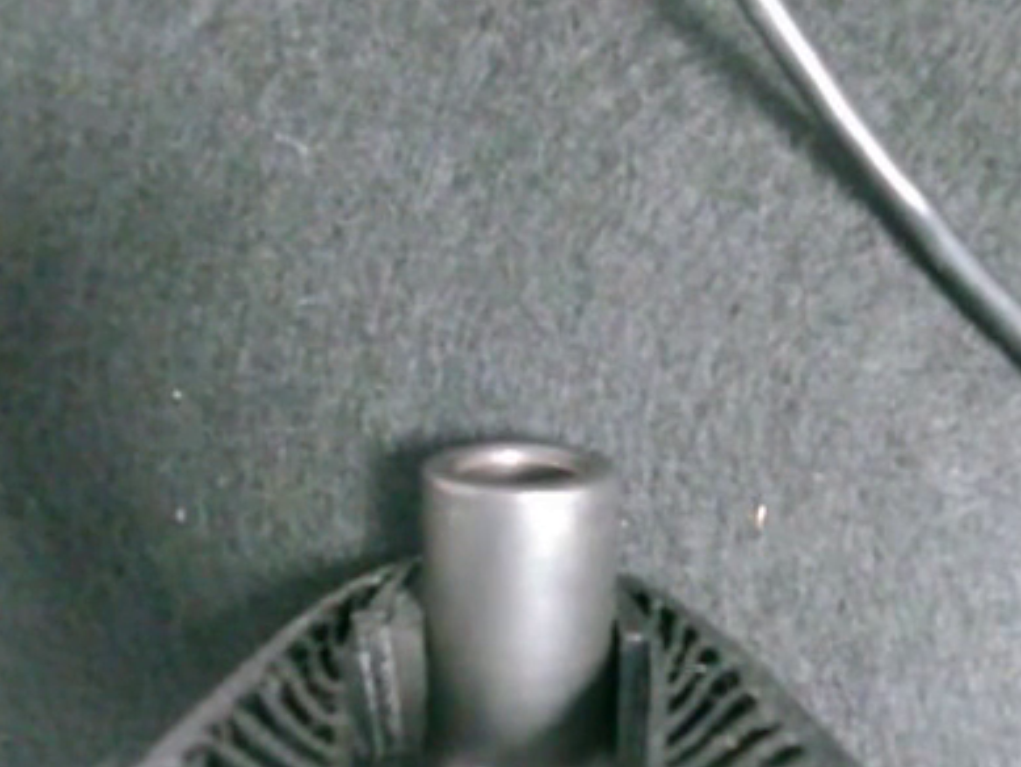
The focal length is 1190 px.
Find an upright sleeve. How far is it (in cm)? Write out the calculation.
Pixel: (513, 550)
Opposite edges: (426, 644), (612, 644)
Apparent span = 612 - 426 = 186 px
Actual span ≈ 1.8 cm
Distance from the camera = focal length · actual span / apparent span = 1190 · 1.8 / 186 = 11.5 cm
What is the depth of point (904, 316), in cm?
12.5
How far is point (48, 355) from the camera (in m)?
0.145
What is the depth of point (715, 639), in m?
0.110
